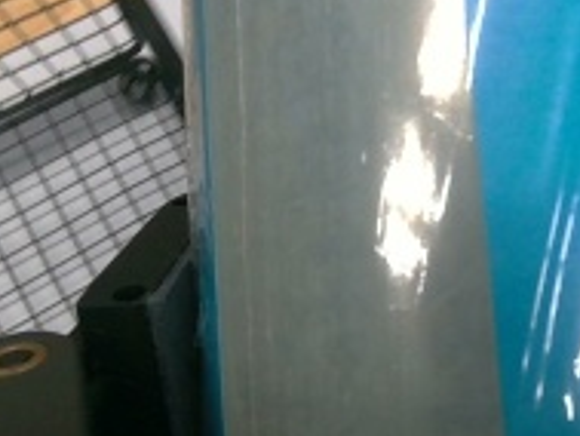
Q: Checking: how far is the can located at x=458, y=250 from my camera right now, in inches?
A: 2.5 inches
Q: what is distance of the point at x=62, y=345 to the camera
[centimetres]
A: 8.0 centimetres
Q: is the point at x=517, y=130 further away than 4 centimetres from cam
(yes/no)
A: yes
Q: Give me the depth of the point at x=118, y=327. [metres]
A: 0.077 metres
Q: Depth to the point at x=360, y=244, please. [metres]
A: 0.065 metres
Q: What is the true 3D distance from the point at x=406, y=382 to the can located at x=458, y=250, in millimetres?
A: 14 millimetres
